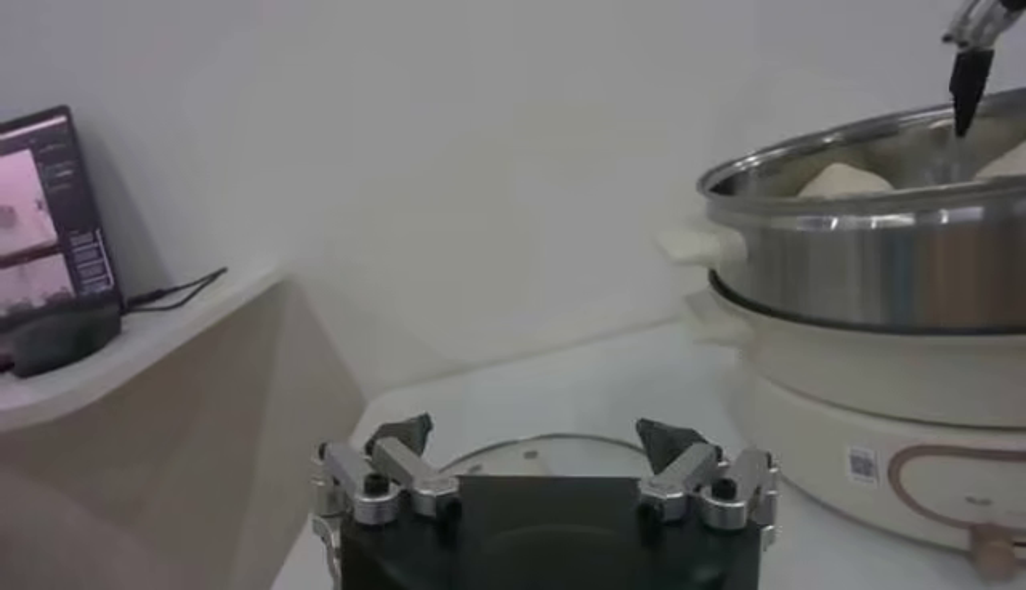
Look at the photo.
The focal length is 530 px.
Estimate the handle at [717, 326]'s real width, not how big it looks in the image. Answer in inches. Just the number.
Answer: 1.1
For this image, determine the depth of the handle at [717, 326]. Answer in inches. Just the number.
Answer: 14.4
